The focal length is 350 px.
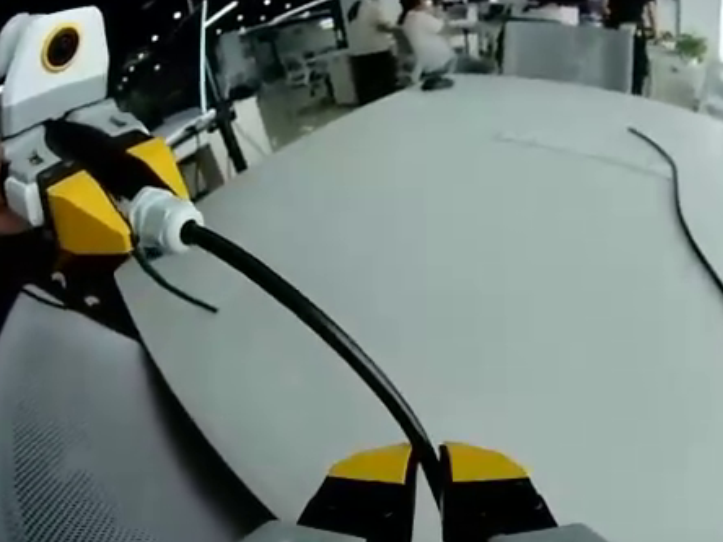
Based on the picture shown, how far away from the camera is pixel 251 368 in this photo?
0.919ft

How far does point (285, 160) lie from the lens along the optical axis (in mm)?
669

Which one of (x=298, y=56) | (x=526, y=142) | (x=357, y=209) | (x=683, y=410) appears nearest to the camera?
(x=683, y=410)

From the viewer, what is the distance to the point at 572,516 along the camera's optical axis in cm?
12.9

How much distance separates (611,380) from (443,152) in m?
0.434

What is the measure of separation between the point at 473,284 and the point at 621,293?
135 mm

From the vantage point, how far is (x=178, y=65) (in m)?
0.603

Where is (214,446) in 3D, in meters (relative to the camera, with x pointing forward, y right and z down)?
(0.228, -0.121, 0.134)

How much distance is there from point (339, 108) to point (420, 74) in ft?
4.919

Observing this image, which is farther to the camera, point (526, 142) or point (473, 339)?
point (526, 142)

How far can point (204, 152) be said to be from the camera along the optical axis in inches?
71.02

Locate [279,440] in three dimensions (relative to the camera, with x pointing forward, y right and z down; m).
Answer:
(0.222, -0.063, 0.120)

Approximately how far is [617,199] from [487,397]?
0.314 m

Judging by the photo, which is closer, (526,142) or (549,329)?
(549,329)

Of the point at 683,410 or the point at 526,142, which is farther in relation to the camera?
the point at 526,142

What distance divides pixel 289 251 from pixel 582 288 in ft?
1.030

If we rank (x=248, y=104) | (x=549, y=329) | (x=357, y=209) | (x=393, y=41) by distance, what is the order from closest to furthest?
1. (x=549, y=329)
2. (x=357, y=209)
3. (x=248, y=104)
4. (x=393, y=41)

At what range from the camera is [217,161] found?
1850mm

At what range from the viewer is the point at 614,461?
5.58 inches

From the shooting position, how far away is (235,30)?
4055 millimetres

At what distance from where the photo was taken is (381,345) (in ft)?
0.868

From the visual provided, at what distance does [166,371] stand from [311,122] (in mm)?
3709

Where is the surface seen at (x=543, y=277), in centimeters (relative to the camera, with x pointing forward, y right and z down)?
(27.2, 15.8, 0.5)
